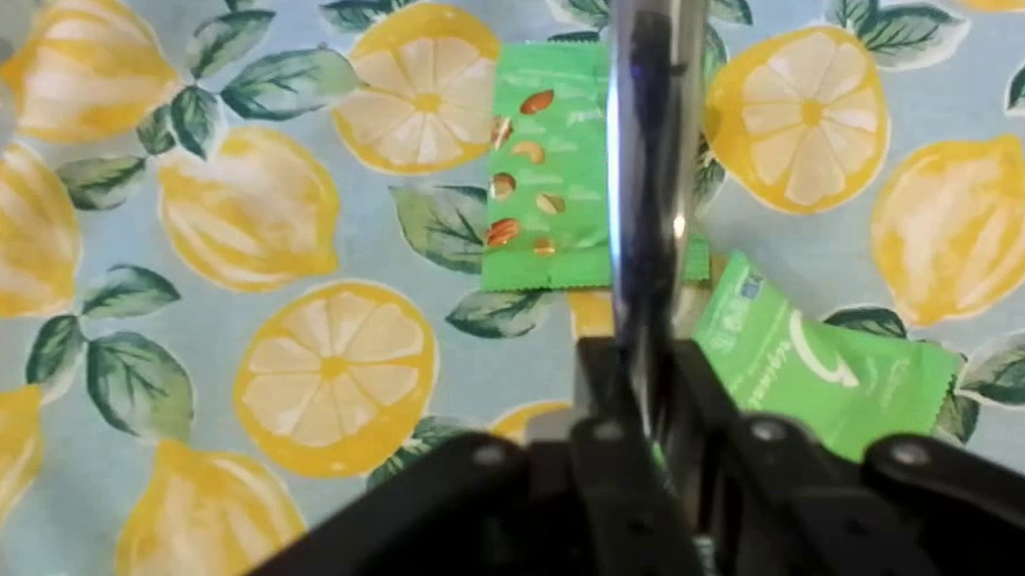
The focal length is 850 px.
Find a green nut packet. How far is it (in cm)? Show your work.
Pixel: (860, 384)
Opposite edges: (703, 315), (935, 422)
Size in pixels = √((935 − 703)² + (422 − 315)²) = 255 px
True size ≈ 9.0 cm
Depth = focal length × true size / size in pixels = 850 × 9.0 / 255 = 30.0 cm
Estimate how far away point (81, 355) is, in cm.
34.2
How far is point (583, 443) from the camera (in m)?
0.126
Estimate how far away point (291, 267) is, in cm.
34.4
